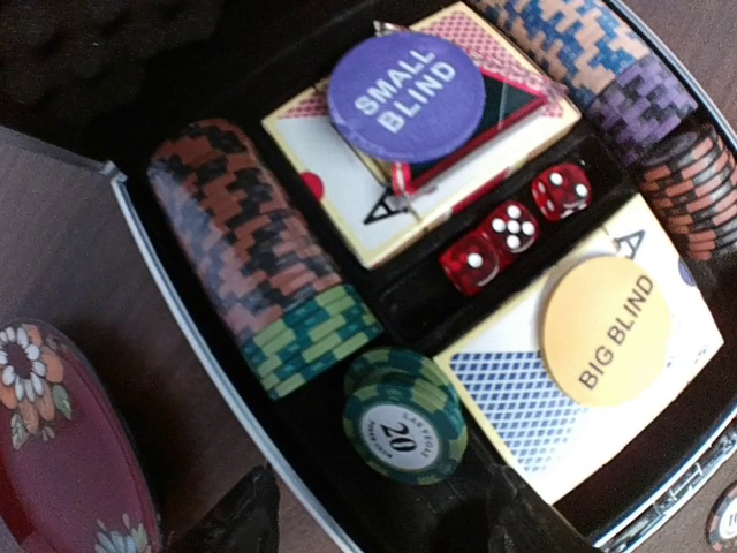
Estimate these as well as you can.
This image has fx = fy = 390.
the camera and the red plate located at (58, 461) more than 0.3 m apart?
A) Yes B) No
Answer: B
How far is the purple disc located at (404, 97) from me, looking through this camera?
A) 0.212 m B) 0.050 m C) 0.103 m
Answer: C
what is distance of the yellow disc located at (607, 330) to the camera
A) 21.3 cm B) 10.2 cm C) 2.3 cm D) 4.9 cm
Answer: B
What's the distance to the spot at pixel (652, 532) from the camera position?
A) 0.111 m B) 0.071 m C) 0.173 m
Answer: A
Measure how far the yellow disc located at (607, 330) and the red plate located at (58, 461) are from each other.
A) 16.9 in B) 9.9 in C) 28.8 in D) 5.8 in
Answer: B
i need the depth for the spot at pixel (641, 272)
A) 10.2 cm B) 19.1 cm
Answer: A
